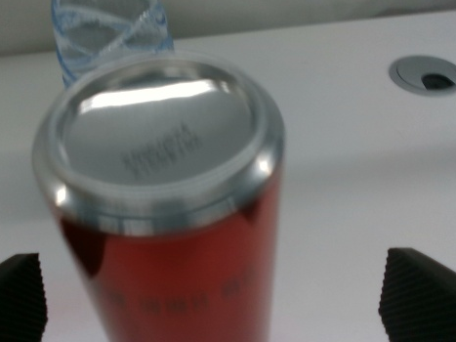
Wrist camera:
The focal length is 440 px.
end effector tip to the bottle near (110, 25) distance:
15.6 cm
